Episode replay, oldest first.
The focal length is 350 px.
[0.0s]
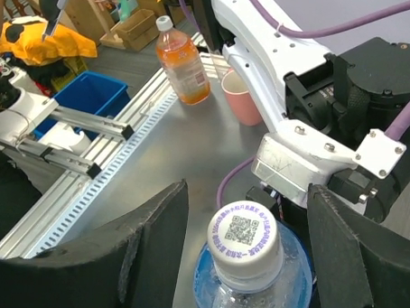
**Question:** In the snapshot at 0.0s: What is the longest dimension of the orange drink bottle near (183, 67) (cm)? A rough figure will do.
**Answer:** 21

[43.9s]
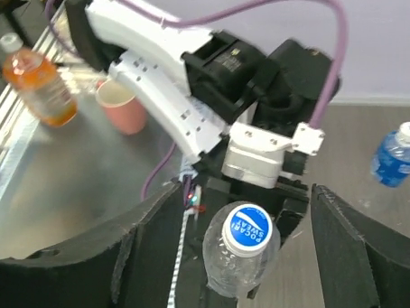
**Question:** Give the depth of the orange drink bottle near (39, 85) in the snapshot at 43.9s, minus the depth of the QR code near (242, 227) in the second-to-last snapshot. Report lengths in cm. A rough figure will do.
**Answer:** 54

